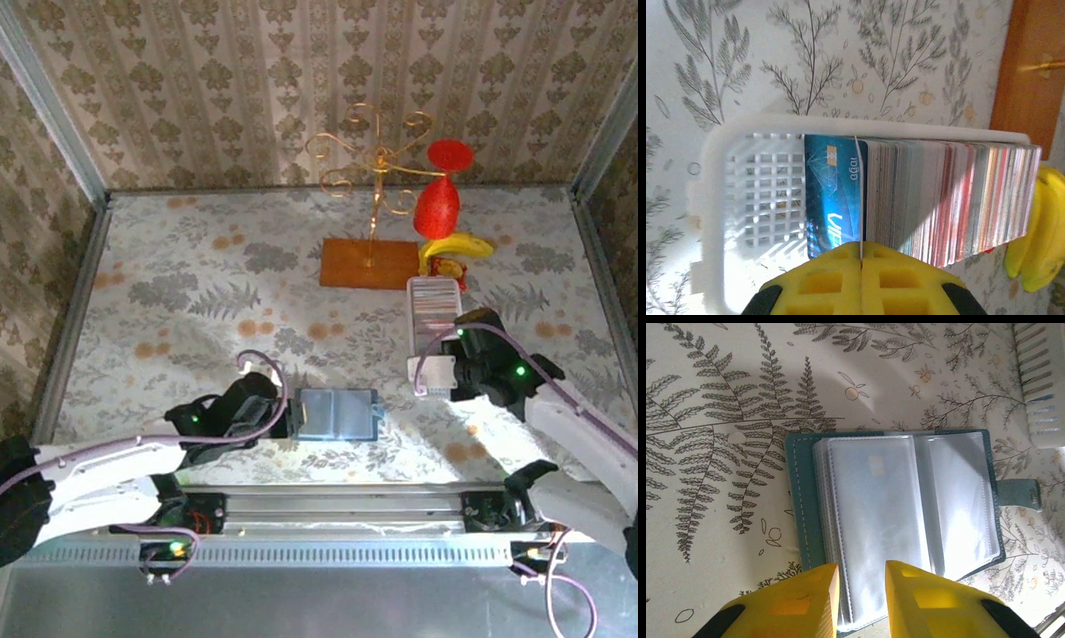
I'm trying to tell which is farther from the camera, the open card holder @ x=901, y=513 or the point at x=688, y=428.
The open card holder @ x=901, y=513 is the farther one.
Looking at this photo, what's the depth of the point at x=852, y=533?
I'd estimate 12.6 centimeters.
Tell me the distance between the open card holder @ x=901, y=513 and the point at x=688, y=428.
Just about 11.0 centimeters.
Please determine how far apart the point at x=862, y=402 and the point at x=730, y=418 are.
I'd say 7.2 centimeters.
